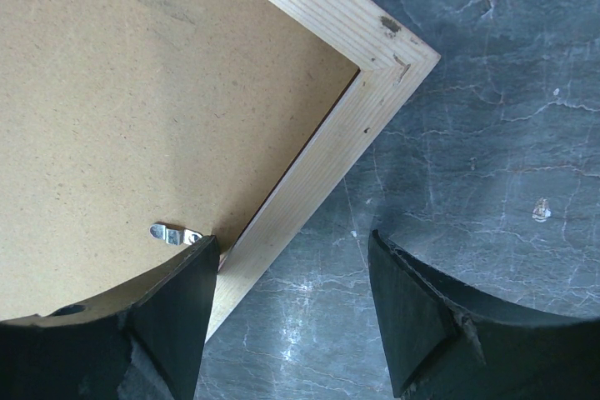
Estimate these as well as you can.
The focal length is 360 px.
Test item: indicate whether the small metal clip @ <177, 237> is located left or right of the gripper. I'd say left.
